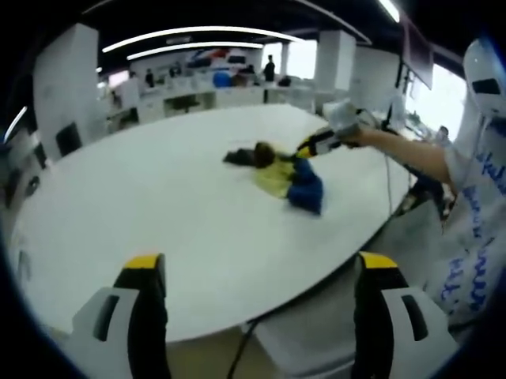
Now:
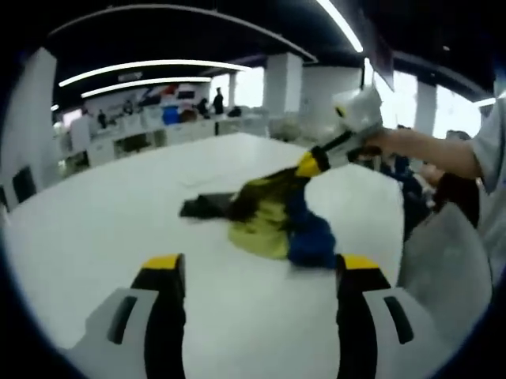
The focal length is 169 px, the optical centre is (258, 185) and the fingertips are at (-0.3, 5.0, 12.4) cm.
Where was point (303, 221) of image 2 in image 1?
[304, 177]
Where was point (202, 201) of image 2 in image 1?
[240, 153]
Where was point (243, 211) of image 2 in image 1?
[264, 163]
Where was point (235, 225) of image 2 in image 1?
[258, 172]
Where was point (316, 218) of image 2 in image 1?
[315, 177]
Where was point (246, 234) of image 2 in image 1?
[264, 178]
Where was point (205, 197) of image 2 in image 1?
[244, 151]
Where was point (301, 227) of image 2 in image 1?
[302, 180]
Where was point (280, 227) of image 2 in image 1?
[288, 178]
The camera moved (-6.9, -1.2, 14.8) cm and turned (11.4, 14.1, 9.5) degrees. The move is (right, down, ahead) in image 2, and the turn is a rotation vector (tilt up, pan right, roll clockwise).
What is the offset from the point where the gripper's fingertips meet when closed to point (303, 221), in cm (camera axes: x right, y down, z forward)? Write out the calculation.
In image 1: (304, 177)
Lens distortion: small
Without the rotation = (304, 177) rotated by (-11.4, -14.1, -9.5) degrees = (262, 207)
Parallax in x = 262 - 303 = -41 px
Pixels from centre = 262 - 258 = 4 px
Depth = (focal length · move right - pixels from centre · move ahead) / parallax = (169 · (-6.9) - 4 · 14.8) / (-41) = (-1166.1 - 59.2) / (-41) = -1225.3 / (-41) = 29.9 cm
Right of the camera ≈ 8.4 cm
Down from the camera ≈ 6.7 cm
Offset = (right, down, depth) - fingertips = (8.4, 6.7, 29.9) - (-0.3, 5.0, 12.4) = (8.7, 1.7, 17.5) cm
Would the fingertips close on that exact spot? no
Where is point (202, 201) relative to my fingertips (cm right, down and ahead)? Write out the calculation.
In image 1: (240, 153)
Lens distortion: small
Without the rotation = (240, 153) rotated by (-11.4, -14.1, -9.5) degrees = (194, 193)
Parallax in x = 194 - 202 = -8 px, too small to triangulate
Depth ≈ 36.2 cm
Right of the camera ≈ -12.8 cm
Down from the camera ≈ 3.6 cm
Offset = (right, down, depth) - fingertips = (-12.8, 3.6, 36.2) - (-0.3, 5.0, 12.4) = (-12.5, -1.4, 23.8) cm
Would the fingertips close on that exact spot? no
